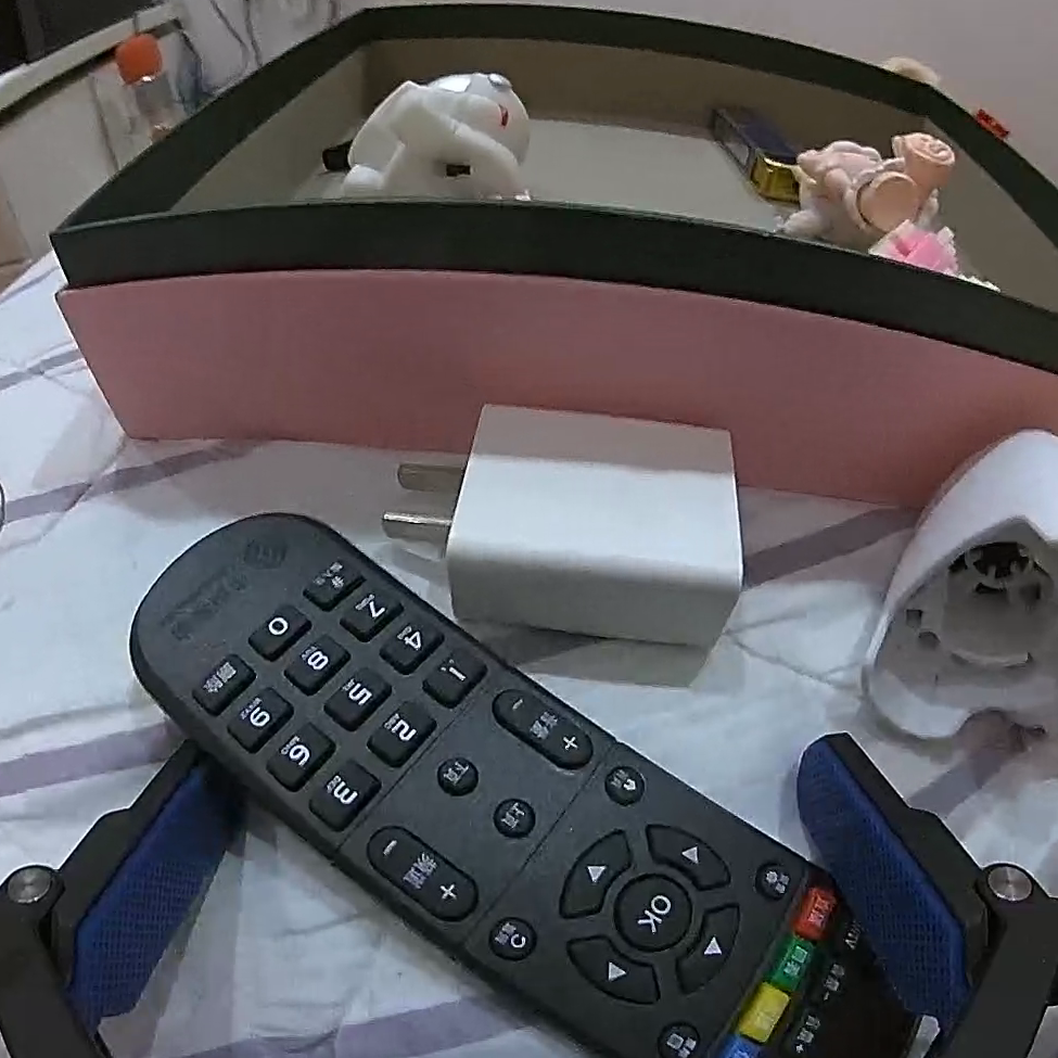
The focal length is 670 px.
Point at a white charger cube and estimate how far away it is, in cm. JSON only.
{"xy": [597, 532], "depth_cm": 10.9}
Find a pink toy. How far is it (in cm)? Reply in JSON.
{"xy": [866, 177], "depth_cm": 14.9}
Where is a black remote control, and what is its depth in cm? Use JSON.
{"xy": [508, 804], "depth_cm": 9.0}
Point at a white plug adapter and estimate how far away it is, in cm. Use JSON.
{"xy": [1007, 597], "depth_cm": 10.3}
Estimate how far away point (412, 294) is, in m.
0.110
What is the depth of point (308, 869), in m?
0.092
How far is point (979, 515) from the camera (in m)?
0.092
